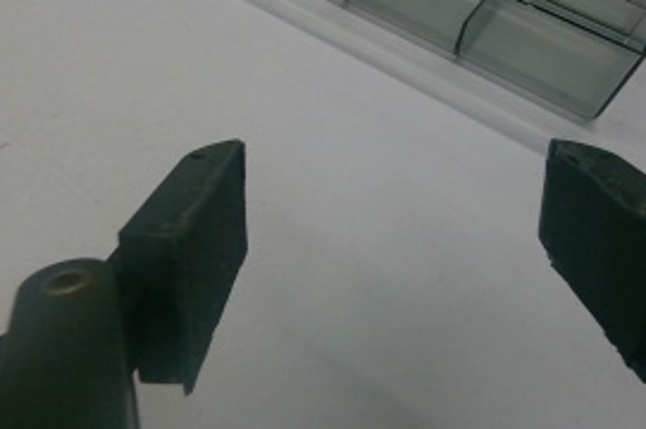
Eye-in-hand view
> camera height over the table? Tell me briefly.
The lens's height over the table is 15.1 centimeters.
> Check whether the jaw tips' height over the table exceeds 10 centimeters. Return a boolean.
False
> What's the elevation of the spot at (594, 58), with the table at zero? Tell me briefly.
Measured up from the table, the spot at (594, 58) is at 3.4 centimeters.
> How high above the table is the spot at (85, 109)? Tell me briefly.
The spot at (85, 109) is 0.0 centimeters above the table.
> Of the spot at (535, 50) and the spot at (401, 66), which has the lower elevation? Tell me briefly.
The one that's lower is the spot at (401, 66).
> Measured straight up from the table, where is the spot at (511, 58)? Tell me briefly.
Relative to the table, the height of the spot at (511, 58) is 1.6 centimeters.
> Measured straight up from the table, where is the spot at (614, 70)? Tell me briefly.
Measured up from the table, the spot at (614, 70) is at 3.3 centimeters.
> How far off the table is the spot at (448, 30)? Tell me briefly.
Measured up from the table, the spot at (448, 30) is at 1.6 centimeters.
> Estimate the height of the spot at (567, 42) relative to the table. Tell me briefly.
The spot at (567, 42) is 3.6 centimeters above the table.
